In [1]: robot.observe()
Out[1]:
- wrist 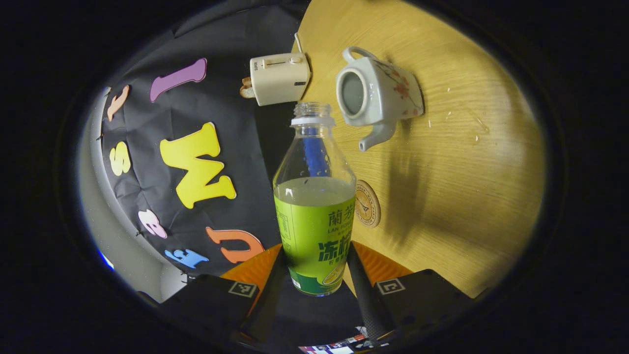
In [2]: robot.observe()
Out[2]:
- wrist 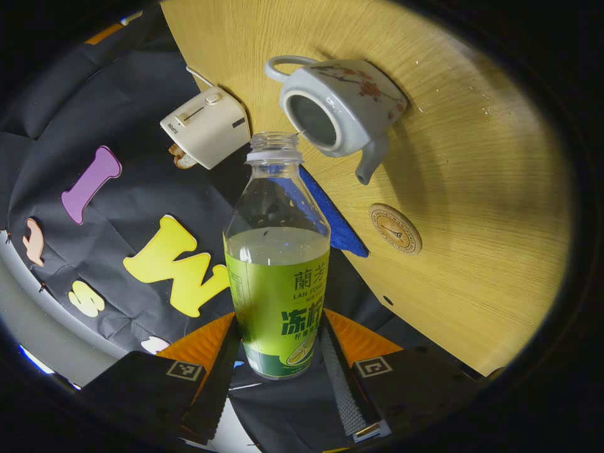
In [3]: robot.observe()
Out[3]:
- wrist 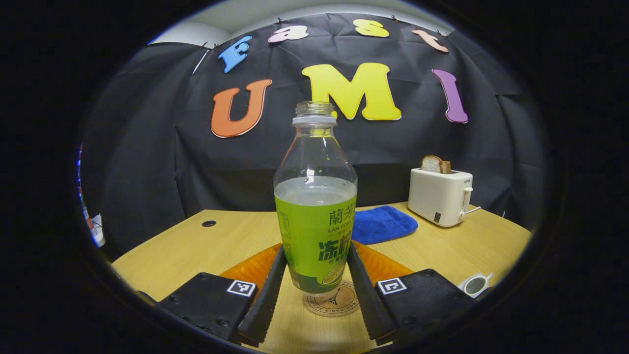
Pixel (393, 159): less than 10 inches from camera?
no

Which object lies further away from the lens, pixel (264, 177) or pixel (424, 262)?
pixel (264, 177)

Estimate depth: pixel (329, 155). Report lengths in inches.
approximately 3.8 inches

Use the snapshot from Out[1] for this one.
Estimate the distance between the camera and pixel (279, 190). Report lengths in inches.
approximately 3.9 inches

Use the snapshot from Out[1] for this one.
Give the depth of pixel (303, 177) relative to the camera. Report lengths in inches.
approximately 3.7 inches

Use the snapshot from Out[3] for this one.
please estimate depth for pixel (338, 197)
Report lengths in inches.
approximately 3.6 inches

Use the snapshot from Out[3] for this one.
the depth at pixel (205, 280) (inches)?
approximately 2.3 inches

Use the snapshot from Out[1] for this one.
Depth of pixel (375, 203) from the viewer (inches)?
approximately 9.2 inches

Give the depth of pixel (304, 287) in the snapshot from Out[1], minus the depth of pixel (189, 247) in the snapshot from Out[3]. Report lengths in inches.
-6.0 inches

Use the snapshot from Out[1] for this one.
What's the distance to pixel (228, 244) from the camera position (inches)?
approximately 25.7 inches

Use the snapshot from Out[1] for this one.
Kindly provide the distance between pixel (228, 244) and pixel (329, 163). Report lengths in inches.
approximately 31.8 inches

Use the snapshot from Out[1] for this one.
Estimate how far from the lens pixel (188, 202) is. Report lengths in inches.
approximately 20.8 inches

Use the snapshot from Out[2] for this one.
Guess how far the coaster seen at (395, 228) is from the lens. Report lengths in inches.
approximately 11.0 inches

